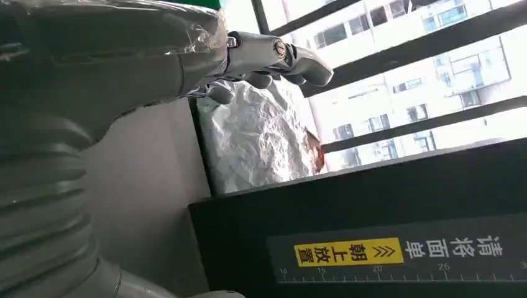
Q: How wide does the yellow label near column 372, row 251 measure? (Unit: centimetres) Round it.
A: Looks like 2 centimetres.
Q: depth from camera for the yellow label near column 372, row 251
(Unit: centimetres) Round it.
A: Estimated at 24 centimetres.
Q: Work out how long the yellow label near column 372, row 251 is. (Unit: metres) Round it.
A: I'd put the yellow label near column 372, row 251 at 0.10 metres.
